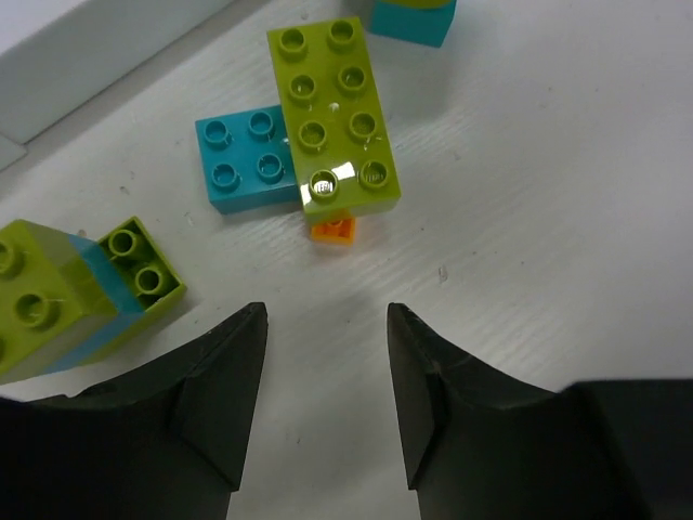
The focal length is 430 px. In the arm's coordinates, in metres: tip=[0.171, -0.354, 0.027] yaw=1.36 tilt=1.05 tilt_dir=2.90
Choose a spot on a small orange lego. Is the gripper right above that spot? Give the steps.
Small orange lego: pixel (340, 232)
Where the gripper would land: (331, 314)
Offset right in the image ≈ 0.004 m
Offset up in the image ≈ 0.030 m
Image right, in the arm's axes = (cos(yaw), sin(yaw)) = (cos(1.36), sin(1.36)) = (0.209, 0.978)
Image up, in the arm's axes = (-sin(yaw), cos(yaw)) = (-0.978, 0.209)
Move = offset right × image right + offset up × image up = 0.004 × (0.209, 0.978) + 0.030 × (-0.978, 0.209) = (-0.029, 0.010) m
Goal = tip + move = (0.171, -0.354) + (-0.029, 0.010) = (0.142, -0.344) m
Length of the move = √((-0.029)² + 0.010²) = 0.031 m
Lined up (within 0.02 m)? 0.031 ≥ 0.02, so no
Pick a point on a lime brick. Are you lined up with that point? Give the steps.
Lime brick: pixel (326, 81)
Where the gripper would land: (331, 314)
Offset right in the image ≈ -0.002 m
Offset up in the image ≈ 0.072 m
Image right, in the arm's axes = (cos(yaw), sin(yaw)) = (cos(1.36), sin(1.36)) = (0.209, 0.978)
Image up, in the arm's axes = (-sin(yaw), cos(yaw)) = (-0.978, 0.209)
Move = offset right × image right + offset up × image up = -0.002 × (0.209, 0.978) + 0.072 × (-0.978, 0.209) = (-0.071, 0.013) m
Goal = tip + move = (0.171, -0.354) + (-0.071, 0.013) = (0.100, -0.341) m
Length of the move = √((-0.071)² + 0.013²) = 0.072 m
Lined up (within 0.02 m)? 0.072 ≥ 0.02, so no
